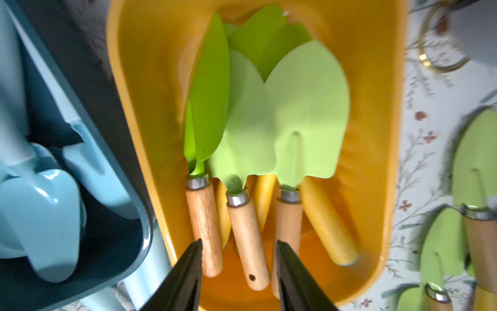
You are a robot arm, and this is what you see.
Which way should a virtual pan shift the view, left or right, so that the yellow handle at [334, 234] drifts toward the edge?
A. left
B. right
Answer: A
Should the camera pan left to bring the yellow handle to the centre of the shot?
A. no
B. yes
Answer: A
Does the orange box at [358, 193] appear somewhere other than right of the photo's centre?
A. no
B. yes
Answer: A
